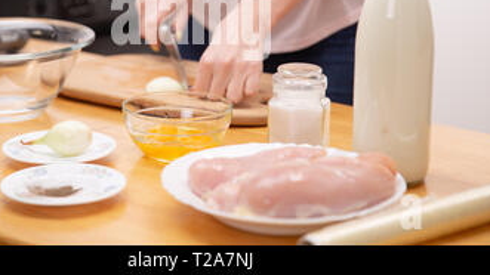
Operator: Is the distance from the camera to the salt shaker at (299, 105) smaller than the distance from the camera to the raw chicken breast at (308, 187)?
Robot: no
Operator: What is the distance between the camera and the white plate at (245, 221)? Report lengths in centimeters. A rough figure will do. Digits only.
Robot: 134
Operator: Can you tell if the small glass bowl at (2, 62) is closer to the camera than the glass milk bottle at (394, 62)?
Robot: no
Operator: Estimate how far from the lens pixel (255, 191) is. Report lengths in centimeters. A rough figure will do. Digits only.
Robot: 134
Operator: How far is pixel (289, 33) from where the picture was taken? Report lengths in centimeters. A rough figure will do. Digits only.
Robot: 206
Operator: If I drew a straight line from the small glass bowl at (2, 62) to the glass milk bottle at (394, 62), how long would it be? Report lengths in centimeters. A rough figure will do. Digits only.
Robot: 52
